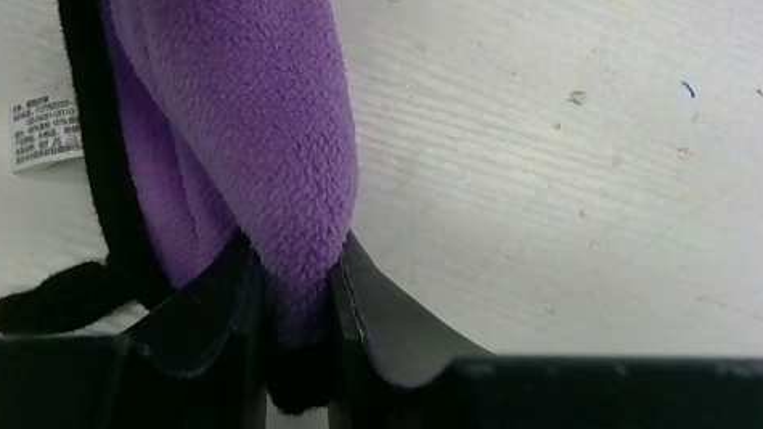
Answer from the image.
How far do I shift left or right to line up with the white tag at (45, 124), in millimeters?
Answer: Just about 69 millimeters left.
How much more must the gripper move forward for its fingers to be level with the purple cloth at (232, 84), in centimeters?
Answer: Around 0.6 centimeters to go.
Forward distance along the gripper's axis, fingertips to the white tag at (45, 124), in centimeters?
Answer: 3.6 centimeters along the approach axis.
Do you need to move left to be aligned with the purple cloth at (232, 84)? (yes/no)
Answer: yes
